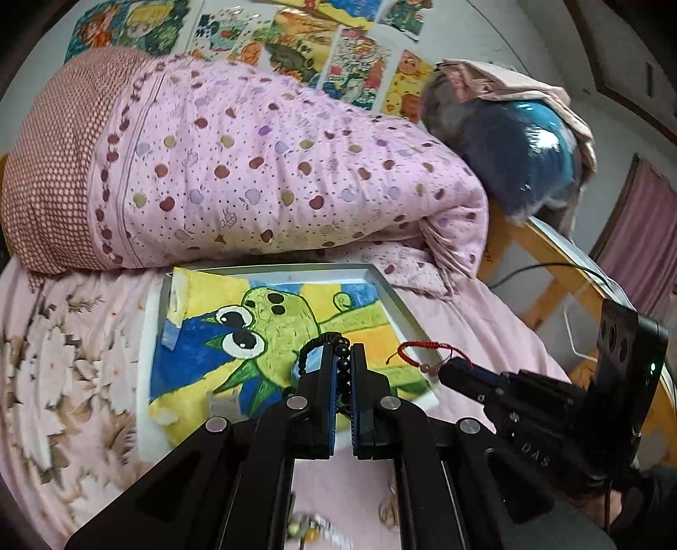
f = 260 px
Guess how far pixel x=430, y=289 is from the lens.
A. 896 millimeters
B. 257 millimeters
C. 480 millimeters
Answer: C
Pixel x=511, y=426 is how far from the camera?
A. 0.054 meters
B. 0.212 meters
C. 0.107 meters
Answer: C
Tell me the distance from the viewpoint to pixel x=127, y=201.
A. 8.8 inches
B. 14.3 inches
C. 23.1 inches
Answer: A
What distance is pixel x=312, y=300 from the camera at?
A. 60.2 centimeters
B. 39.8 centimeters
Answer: B
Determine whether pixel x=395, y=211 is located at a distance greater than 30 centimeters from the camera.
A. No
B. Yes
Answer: B
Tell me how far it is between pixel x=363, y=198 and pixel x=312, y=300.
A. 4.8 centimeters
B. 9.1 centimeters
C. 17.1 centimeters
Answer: C
